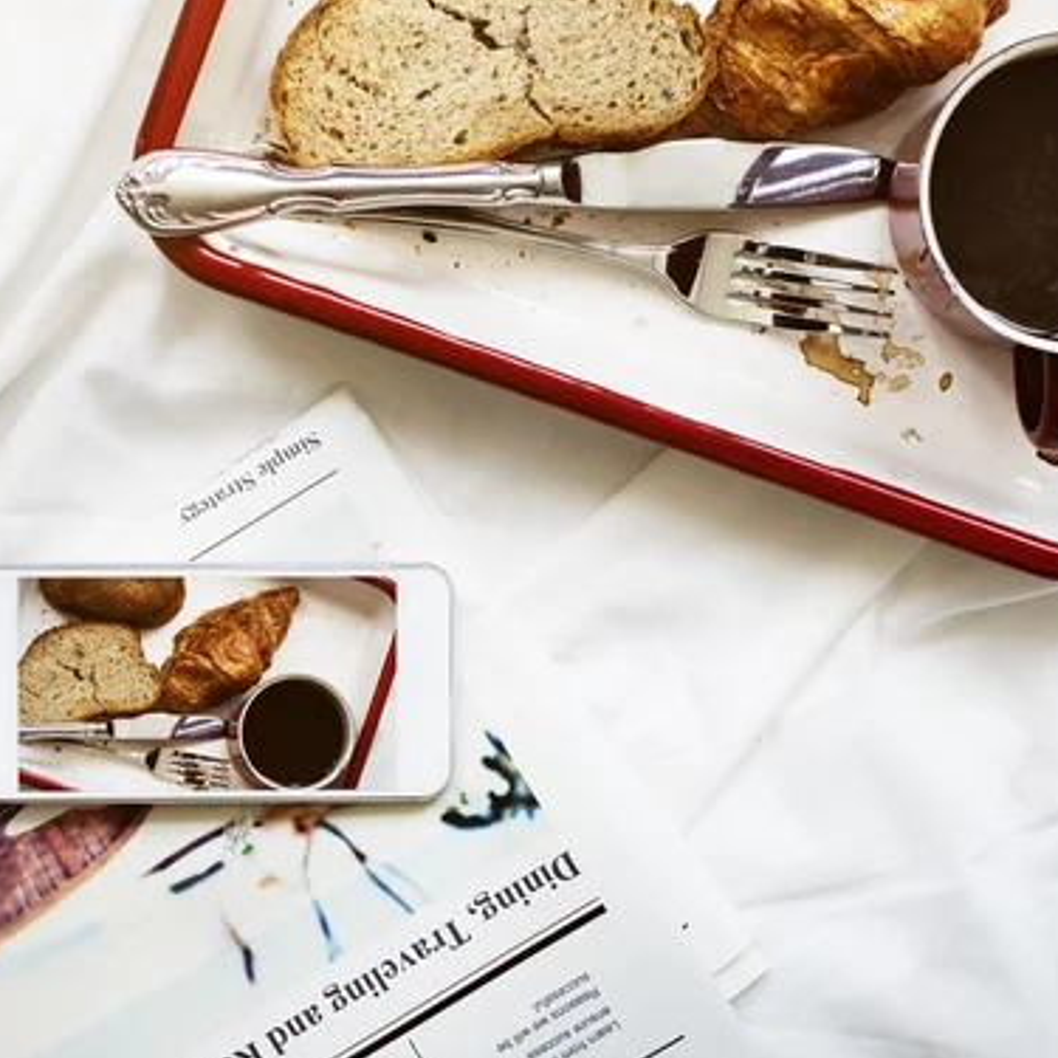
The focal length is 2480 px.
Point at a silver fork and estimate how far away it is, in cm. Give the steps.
Pixel: (723, 272)
Edge pixels: (373, 215), (892, 306)
Size in the image = √((892 - 373)² + (306 - 215)²) = 527 px
Actual size ≈ 14.8 cm
Distance from the camera = focal length · actual size / size in the image = 2480 · 14.8 / 527 = 69.6 cm
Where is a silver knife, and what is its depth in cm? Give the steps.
Pixel: (500, 184)
Edge pixels: (117, 196), (895, 167)
Size in the image = √((895 - 117)² + (196 - 167)²) = 779 px
Actual size ≈ 21.3 cm
Distance from the camera = focal length · actual size / size in the image = 2480 · 21.3 / 779 = 67.8 cm
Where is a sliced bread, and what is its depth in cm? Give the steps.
Pixel: (489, 38)
Edge pixels: (275, 77), (692, 9)
Size in the image = √((692 - 275)² + (77 - 9)²) = 423 px
Actual size ≈ 12.0 cm
Distance from the camera = focal length · actual size / size in the image = 2480 · 12.0 / 423 = 70.4 cm
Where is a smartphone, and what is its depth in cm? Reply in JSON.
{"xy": [204, 684], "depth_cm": 72.3}
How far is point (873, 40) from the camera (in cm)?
67.3
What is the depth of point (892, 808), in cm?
74.3
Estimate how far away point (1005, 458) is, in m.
0.707
